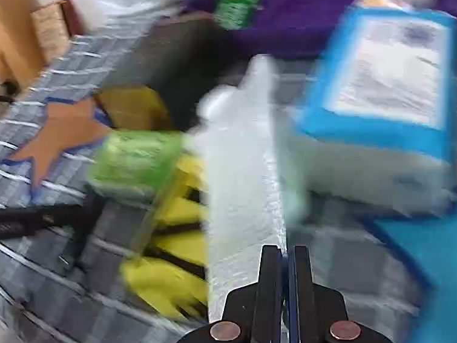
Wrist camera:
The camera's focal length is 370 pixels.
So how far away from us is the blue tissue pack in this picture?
It's roughly 0.203m from the lens.
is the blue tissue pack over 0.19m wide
No
